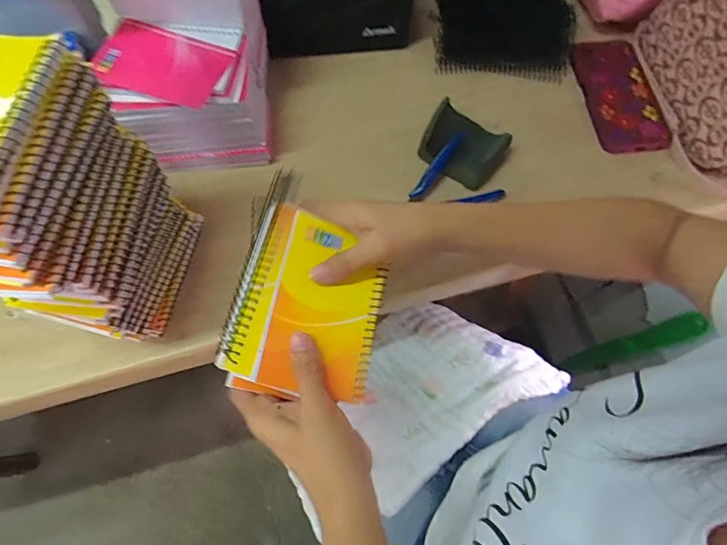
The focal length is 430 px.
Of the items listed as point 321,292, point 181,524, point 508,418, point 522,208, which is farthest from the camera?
point 181,524

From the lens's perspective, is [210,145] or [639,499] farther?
[210,145]

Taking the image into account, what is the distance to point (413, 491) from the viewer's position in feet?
1.690

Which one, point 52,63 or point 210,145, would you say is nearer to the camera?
point 52,63

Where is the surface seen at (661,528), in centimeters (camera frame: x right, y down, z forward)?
(13.6, 11.7, 19.8)

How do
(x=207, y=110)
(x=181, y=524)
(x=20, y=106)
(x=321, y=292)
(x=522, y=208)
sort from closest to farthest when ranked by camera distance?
(x=20, y=106) → (x=321, y=292) → (x=522, y=208) → (x=207, y=110) → (x=181, y=524)

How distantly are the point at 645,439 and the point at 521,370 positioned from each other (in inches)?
13.41

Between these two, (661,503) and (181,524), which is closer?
(661,503)

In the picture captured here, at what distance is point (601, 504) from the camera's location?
9.08 inches

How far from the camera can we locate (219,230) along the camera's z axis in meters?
0.488

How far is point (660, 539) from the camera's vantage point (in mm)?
195

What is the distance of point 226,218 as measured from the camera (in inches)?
19.47

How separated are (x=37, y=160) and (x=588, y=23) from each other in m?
0.657

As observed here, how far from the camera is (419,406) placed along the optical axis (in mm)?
581

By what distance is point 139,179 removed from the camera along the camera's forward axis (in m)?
0.348

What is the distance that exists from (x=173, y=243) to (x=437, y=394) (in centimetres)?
37.6

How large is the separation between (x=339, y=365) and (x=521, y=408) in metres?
0.327

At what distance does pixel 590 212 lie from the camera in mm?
362

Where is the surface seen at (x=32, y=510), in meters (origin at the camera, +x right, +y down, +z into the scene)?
(-0.908, 0.652, 1.191)

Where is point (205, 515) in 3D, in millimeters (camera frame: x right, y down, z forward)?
(-438, 674, 1206)

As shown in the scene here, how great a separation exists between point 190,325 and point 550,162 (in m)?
0.447

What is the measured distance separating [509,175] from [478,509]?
1.168 feet

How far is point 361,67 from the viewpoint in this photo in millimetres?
568
